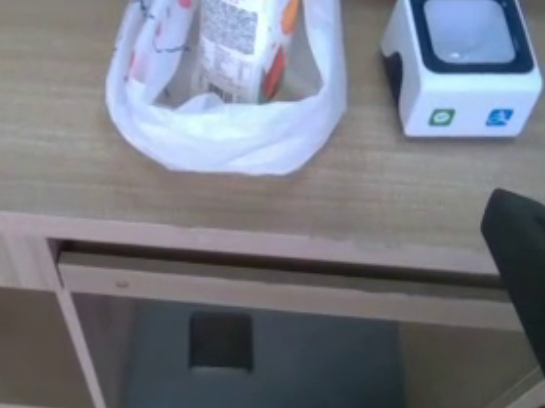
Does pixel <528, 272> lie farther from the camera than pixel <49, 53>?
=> No
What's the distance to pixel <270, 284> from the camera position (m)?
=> 0.559
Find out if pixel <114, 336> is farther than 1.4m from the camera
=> No
